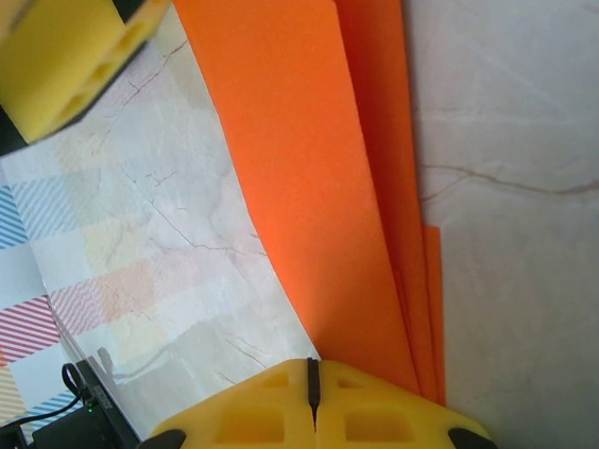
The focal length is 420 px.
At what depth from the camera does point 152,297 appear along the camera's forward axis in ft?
0.613

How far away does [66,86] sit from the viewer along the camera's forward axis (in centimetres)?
9.3

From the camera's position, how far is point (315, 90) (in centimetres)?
6.8

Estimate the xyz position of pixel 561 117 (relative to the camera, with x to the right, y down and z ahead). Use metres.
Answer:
(0.028, -0.012, 0.044)

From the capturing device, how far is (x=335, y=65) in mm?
64

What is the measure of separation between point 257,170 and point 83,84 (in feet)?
0.148

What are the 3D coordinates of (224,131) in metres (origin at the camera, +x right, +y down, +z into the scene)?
(-0.017, -0.021, 0.093)

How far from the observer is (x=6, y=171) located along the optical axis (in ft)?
1.752

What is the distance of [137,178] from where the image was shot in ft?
0.506

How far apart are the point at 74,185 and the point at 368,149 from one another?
227mm

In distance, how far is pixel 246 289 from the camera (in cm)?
11.3

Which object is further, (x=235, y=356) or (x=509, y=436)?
(x=235, y=356)

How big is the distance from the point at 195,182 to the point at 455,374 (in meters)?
0.083

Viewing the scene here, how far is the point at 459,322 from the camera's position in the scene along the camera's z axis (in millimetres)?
62

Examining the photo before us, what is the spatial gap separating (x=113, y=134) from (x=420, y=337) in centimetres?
14.0

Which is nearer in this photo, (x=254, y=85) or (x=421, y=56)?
(x=421, y=56)

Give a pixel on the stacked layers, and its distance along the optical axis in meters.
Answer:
(304, 161), 0.076 meters
